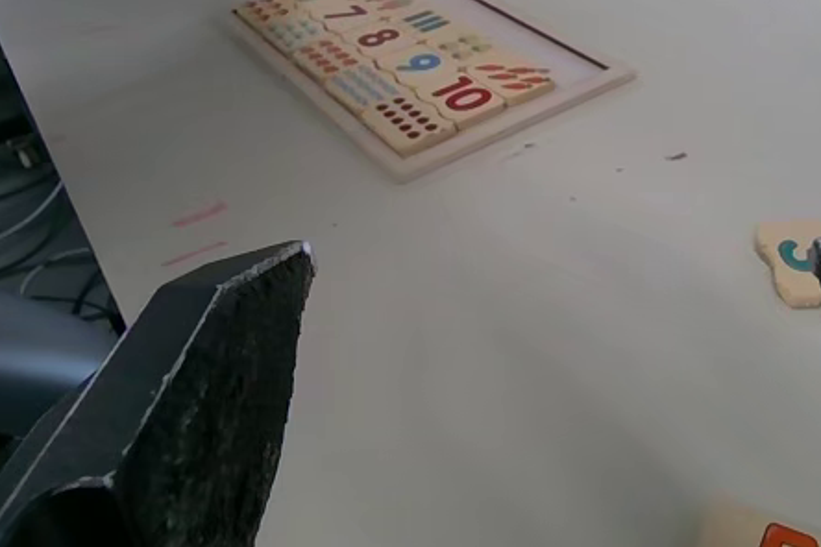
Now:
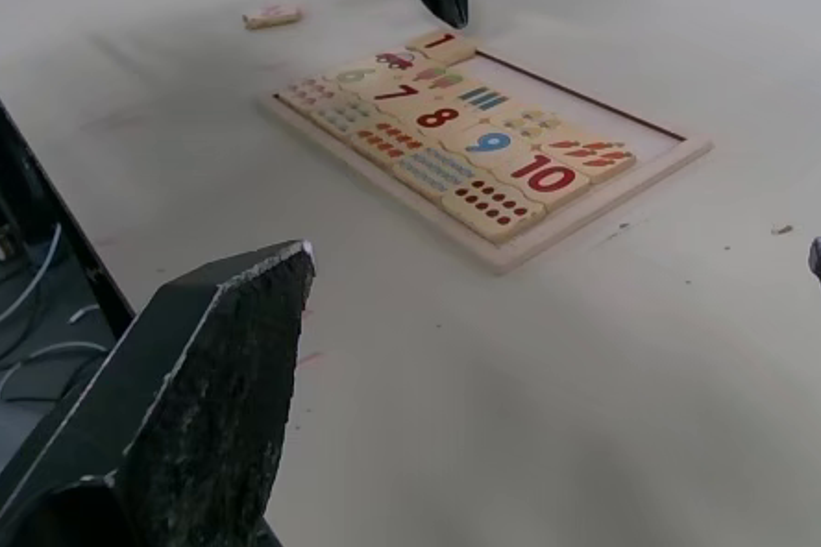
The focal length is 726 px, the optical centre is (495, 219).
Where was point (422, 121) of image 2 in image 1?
[363, 40]
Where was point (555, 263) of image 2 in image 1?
[453, 176]
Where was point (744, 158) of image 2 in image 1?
[660, 88]
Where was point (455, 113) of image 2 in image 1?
[396, 34]
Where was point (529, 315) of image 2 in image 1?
[417, 220]
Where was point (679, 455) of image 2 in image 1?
[515, 346]
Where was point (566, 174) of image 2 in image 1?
[483, 95]
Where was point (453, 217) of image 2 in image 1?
[370, 130]
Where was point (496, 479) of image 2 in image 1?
[349, 355]
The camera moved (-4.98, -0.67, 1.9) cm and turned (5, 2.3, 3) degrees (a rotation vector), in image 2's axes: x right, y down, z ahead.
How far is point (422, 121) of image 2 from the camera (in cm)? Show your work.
Match in image 1: (363, 40)
Lens distortion: small
Without the rotation = (363, 40) rotated by (-5, -2.3, -3) degrees = (328, 113)
Parallax in x = 328 - 422 = -94 px
Pixels from centre = 328 - 495 = -167 px
Depth = (focal length * move right - pixels from centre * move ahead) / parallax = (726 * (-4.98) - (-167) * 1.9) / (-94) = (-3615.48 - (-317.3)) / (-94) = -3298.18 / (-94) = 35.1 cm
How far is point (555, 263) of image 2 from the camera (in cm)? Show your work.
Match in image 1: (453, 176)
Lens distortion: small
Without the rotation = (453, 176) rotated by (-5, -2.3, -3) degrees = (423, 242)
Parallax in x = 423 - 555 = -132 px
Pixels from centre = 423 - 495 = -72 px
Depth = (focal length * move right - pixels from centre * move ahead) / parallax = (726 * (-4.98) - (-72) * 1.9) / (-132) = (-3615.48 - (-136.8)) / (-132) = -3478.68 / (-132) = 26.4 cm
